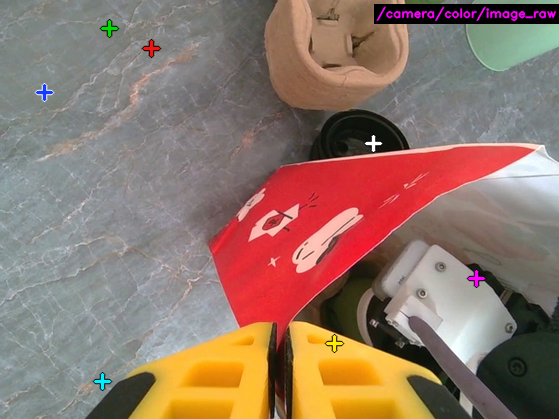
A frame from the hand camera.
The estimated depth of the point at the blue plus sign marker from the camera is twenty-nine centimetres.
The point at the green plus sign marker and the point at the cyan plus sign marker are thirty-two centimetres apart.
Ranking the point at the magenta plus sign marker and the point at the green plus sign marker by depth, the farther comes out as the point at the green plus sign marker.
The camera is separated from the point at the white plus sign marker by thirty-six centimetres.
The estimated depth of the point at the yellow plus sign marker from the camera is eight centimetres.
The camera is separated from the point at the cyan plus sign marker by thirty centimetres.
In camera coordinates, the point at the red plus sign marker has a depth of thirty-two centimetres.
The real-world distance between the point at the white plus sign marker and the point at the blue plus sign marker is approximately thirty-one centimetres.
